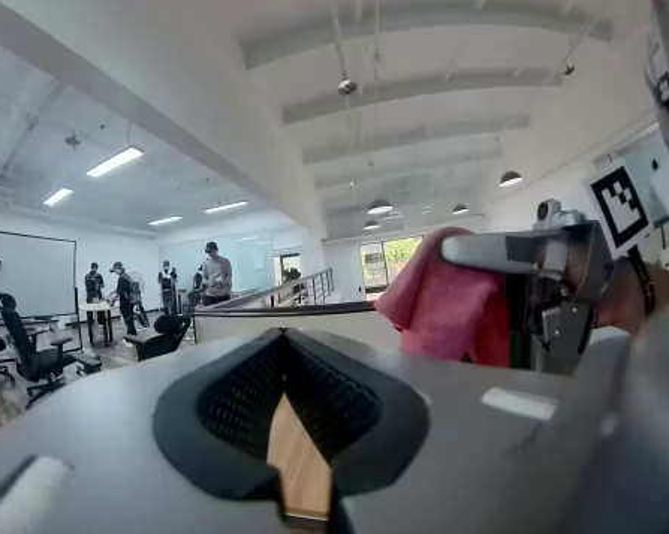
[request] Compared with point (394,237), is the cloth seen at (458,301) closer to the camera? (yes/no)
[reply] Yes
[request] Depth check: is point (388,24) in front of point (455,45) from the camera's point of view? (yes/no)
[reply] Yes
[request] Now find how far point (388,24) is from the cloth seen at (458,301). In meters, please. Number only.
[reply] 3.10
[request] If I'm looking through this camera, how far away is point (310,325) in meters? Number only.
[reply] 1.19
